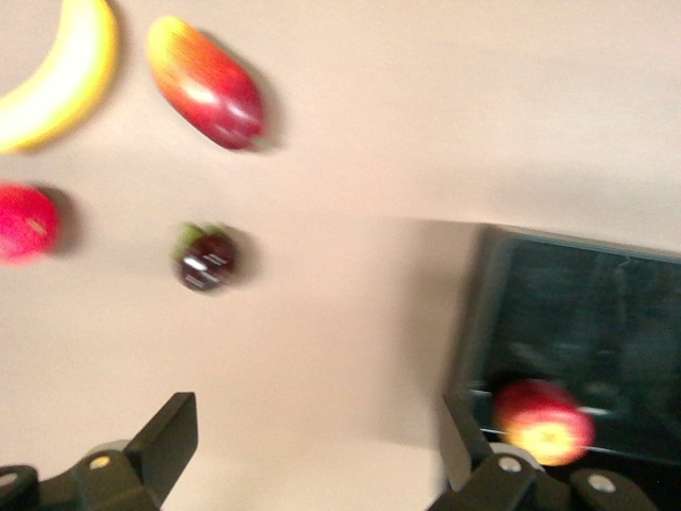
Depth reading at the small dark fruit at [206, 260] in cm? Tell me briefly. 36.9 cm from the camera.
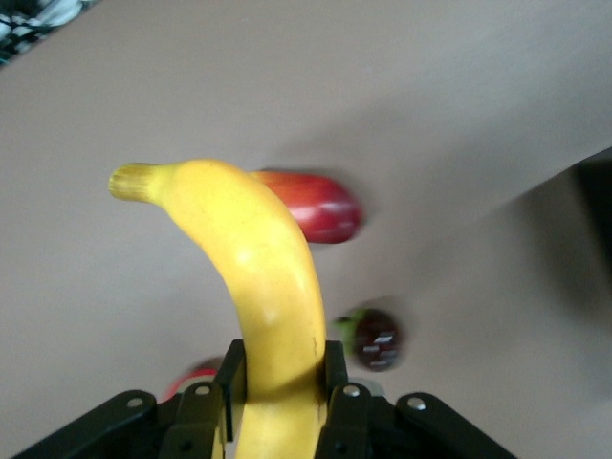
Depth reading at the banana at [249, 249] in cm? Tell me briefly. 14.1 cm from the camera.
